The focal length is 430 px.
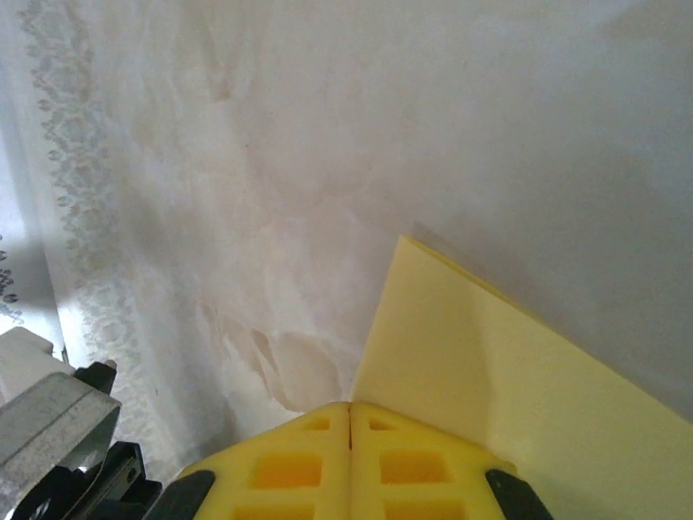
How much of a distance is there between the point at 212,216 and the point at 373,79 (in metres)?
0.08

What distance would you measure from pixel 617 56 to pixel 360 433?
0.216ft

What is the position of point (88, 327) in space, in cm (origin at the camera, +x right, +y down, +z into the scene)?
(-37.5, 9.1, 61.2)

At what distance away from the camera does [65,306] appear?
1.918ft

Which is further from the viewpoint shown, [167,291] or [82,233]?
[82,233]

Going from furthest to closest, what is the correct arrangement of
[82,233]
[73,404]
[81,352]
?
[81,352], [82,233], [73,404]

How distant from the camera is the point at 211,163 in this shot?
125 mm

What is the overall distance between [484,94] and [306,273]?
2.22 inches

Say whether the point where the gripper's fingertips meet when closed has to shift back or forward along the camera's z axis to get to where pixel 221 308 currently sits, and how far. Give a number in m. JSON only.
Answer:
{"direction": "forward", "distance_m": 0.049}

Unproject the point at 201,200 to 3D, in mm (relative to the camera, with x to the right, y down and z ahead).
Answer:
(-46, -20, 135)

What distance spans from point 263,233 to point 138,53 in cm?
9.4

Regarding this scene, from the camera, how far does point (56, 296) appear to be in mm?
575

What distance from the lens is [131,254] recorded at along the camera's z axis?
21.3 cm

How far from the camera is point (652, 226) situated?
0.05 meters

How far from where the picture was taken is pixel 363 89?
75 mm

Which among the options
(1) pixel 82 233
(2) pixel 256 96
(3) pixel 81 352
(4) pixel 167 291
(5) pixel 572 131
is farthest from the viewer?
(3) pixel 81 352

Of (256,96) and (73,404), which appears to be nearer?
(256,96)

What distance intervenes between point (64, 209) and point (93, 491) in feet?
1.62

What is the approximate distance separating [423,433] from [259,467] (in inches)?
1.13

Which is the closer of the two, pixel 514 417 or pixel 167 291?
pixel 514 417

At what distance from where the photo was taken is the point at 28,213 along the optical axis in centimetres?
52.8

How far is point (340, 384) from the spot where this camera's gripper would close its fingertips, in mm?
10

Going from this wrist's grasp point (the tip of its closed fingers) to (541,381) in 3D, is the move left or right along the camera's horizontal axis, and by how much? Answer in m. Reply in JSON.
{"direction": "right", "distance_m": 0.027}

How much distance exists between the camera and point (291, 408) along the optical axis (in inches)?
4.72

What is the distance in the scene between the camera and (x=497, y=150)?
0.192 feet

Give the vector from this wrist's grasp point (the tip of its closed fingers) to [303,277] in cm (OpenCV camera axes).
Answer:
(-1.1, -3.2, 0.8)

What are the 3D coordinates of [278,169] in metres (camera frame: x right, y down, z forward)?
(-0.016, -0.022, 0.100)
